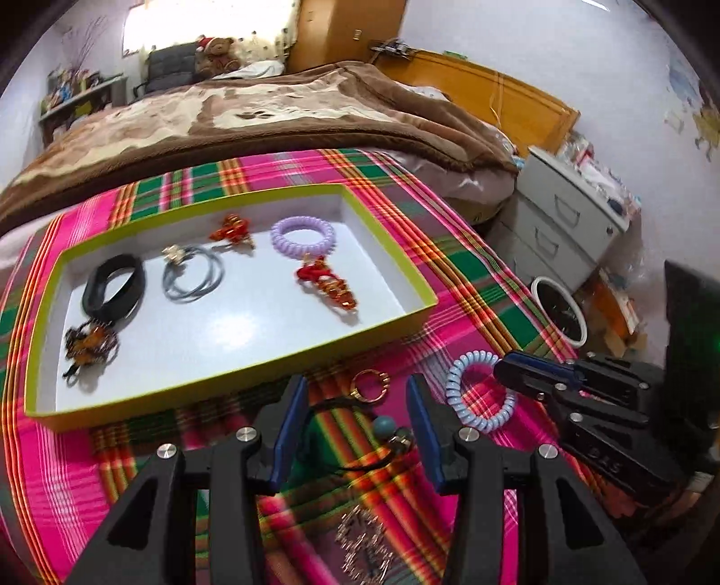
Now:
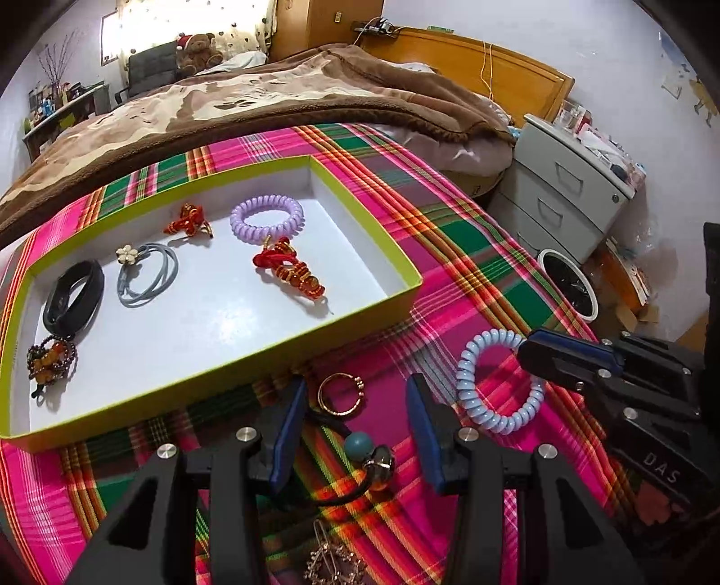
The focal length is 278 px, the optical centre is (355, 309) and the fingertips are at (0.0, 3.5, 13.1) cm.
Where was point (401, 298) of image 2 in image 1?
[418, 315]
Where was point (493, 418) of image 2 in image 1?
[475, 419]
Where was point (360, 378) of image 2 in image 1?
[385, 374]
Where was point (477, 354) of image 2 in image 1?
[463, 369]
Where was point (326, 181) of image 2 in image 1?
[355, 208]
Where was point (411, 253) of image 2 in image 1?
[427, 277]
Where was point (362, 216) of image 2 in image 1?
[387, 242]
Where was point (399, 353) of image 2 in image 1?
[414, 358]
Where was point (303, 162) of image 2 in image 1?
[336, 189]
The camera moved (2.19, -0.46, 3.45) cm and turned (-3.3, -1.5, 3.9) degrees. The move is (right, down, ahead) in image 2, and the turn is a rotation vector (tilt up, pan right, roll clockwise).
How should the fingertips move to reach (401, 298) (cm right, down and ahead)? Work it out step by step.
Match in image 1: (418, 315)
Lens distortion: too large to triangulate
Estimated depth: about 12.9 cm
Right of the camera = (x - centre x) * depth / focal length = (401 - 355) * 12.9 / 278 = 2.1 cm
Down from the camera = (y - centre y) * depth / focal length = (298 - 309) * 12.9 / 278 = -0.5 cm
Offset = (right, down, depth) - fingertips = (2.1, -0.5, 12.9) - (0.0, 3.5, 13.1) = (2.1, -4.0, -0.2) cm
Between the fingers? no
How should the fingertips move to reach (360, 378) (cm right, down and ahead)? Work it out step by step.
Match in image 1: (385, 374)
Lens distortion: small
With the camera's turn undone = (385, 374) rotated by (3.3, 1.5, -3.9) degrees = (396, 355)
Parallax in x = 396 - 360 = 36 px
Pixels from centre = 396 - 355 = 41 px
Depth = (focal length * move right - pixels from centre * move ahead) / parallax = (278 * 2.19 - 41 * 3.45) / 36 = (608.82 - 141.45) / 36 = 467.37 / 36 = 13.0 cm
Right of the camera = (x - centre x) * depth / focal length = (360 - 355) * 13.0 / 278 = 0.2 cm
Down from the camera = (y - centre y) * depth / focal length = (378 - 309) * 13.0 / 278 = 3.2 cm
Offset = (right, down, depth) - fingertips = (0.2, 3.2, 13.0) - (0.0, 3.5, 13.1) = (0.2, -0.3, -0.1) cm
Between the fingers? yes
